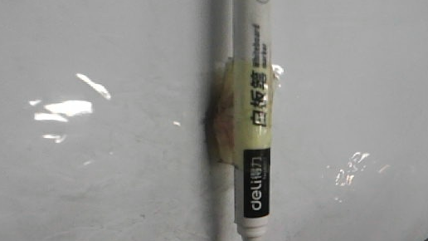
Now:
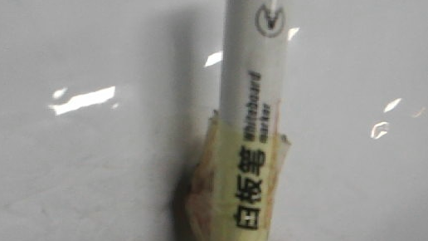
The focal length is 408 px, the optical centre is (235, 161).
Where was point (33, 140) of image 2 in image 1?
[130, 56]
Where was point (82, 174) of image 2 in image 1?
[153, 88]
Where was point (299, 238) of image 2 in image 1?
[283, 181]
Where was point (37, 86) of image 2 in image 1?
[139, 23]
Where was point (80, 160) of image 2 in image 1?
[153, 78]
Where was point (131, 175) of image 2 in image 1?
[182, 98]
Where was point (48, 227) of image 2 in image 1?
[126, 117]
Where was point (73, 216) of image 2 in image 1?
[142, 115]
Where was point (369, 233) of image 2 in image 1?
[333, 197]
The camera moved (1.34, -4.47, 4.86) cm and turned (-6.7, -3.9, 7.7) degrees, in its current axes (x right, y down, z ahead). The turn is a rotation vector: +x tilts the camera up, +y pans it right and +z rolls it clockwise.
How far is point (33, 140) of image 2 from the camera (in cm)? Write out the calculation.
Match in image 1: (130, 56)
Lens distortion: small
With the camera's turn undone = (130, 56) rotated by (6.7, 3.9, -7.7) degrees = (139, 19)
Disparity in y = 19 - 140 = -121 px
Pixels from centre = 19 - 161 = -142 px
Depth = (focal length * move down - pixels from centre * move ahead) / disparity = (408 * (-4.47) - (-142) * 4.86) / (-121) = (-1823.76 - (-690.12)) / (-121) = -1133.64 / (-121) = 9.4 cm
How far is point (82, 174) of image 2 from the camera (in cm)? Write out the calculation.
Match in image 1: (153, 88)
Lens distortion: small
With the camera's turn undone = (153, 88) rotated by (6.7, 3.9, -7.7) degrees = (167, 49)
Disparity in y = 49 - 174 = -125 px
Pixels from centre = 49 - 161 = -112 px
Depth = (focal length * move down - pixels from centre * move ahead) / disparity = (408 * (-4.47) - (-112) * 4.86) / (-125) = (-1823.76 - (-544.32)) / (-125) = -1279.44 / (-125) = 10.2 cm
